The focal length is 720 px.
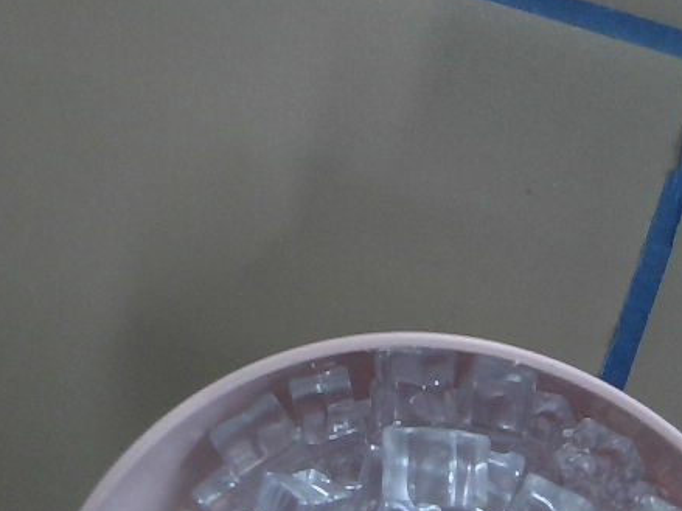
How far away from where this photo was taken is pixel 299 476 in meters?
0.235

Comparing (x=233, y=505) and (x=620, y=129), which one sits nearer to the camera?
(x=233, y=505)

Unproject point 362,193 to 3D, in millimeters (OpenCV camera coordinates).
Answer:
(8, -24, 274)

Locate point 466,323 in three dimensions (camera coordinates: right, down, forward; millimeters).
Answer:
(48, 26, 273)

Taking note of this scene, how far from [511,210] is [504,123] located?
3.3cm

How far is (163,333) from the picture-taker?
288mm

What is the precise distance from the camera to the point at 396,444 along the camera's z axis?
216 mm

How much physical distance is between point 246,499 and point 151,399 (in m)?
0.073

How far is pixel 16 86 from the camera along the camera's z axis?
0.287 metres

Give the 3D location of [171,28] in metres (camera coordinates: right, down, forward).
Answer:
(-0.066, -0.089, 0.278)

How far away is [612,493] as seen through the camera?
0.219m

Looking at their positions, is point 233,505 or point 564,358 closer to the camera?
point 233,505

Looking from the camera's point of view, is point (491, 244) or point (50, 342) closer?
point (491, 244)

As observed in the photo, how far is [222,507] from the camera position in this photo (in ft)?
0.786

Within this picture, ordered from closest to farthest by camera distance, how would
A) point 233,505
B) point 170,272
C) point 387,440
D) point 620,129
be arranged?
point 387,440
point 233,505
point 620,129
point 170,272

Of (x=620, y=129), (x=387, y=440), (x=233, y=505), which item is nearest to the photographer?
(x=387, y=440)

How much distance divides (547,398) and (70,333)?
0.608 ft

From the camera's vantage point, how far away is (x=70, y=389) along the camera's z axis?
29.4cm

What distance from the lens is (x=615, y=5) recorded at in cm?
25.7

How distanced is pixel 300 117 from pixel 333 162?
0.022 metres

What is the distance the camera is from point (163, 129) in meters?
0.281

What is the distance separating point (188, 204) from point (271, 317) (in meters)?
0.055

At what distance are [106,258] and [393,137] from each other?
12.3 cm
